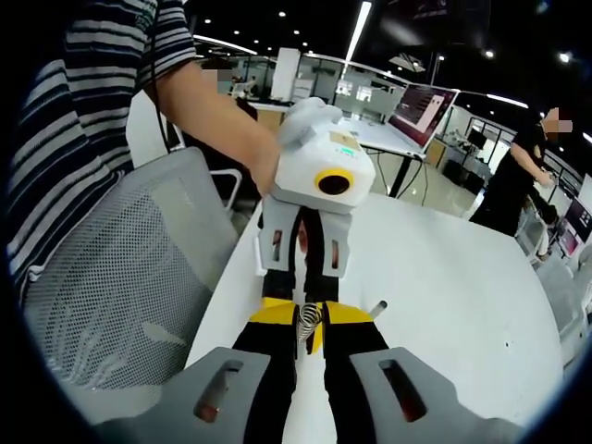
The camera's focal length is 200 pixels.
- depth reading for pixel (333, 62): 152.1 in.
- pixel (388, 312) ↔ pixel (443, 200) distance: 132.2 in.
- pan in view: False.
